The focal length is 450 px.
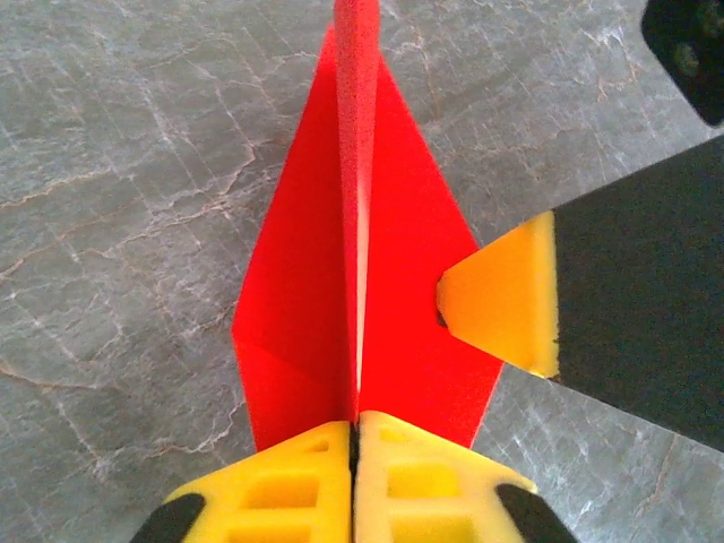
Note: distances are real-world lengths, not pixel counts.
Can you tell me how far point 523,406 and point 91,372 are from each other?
0.15m

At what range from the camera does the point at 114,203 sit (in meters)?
0.12

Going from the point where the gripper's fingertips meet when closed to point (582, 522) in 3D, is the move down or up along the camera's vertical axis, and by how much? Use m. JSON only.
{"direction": "down", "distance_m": 0.065}

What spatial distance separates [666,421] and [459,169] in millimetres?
122

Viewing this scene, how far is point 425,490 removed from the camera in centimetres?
7.3

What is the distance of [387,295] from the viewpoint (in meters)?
0.12

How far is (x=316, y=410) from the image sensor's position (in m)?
0.10

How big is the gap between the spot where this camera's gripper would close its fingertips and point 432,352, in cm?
3.2

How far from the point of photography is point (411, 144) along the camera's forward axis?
123mm

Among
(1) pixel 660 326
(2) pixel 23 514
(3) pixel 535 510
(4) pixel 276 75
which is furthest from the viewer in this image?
(4) pixel 276 75

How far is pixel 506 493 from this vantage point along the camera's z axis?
61mm

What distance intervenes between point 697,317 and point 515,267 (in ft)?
0.11

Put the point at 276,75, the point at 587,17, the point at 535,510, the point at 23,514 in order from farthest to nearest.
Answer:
1. the point at 587,17
2. the point at 276,75
3. the point at 23,514
4. the point at 535,510

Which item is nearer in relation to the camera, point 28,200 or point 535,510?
point 535,510

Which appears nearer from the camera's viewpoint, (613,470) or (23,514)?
(23,514)

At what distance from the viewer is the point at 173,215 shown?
13.1 centimetres

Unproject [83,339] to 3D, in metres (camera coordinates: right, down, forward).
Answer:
(-0.072, 0.018, 0.116)

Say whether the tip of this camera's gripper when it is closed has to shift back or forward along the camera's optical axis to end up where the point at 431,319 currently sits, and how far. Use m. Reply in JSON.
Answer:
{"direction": "forward", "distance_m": 0.024}

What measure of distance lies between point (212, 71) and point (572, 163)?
0.16 meters

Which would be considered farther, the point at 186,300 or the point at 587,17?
the point at 587,17

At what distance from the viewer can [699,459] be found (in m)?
0.21

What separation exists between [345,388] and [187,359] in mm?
51

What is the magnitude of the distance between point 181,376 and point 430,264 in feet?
0.25

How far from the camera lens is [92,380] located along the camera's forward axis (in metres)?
0.12

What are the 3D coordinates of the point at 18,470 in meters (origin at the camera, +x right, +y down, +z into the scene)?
(-0.082, 0.048, 0.107)

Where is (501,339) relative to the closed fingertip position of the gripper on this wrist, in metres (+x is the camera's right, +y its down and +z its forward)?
(0.031, -0.020, 0.005)

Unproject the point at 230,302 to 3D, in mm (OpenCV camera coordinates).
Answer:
(-38, 9, 133)
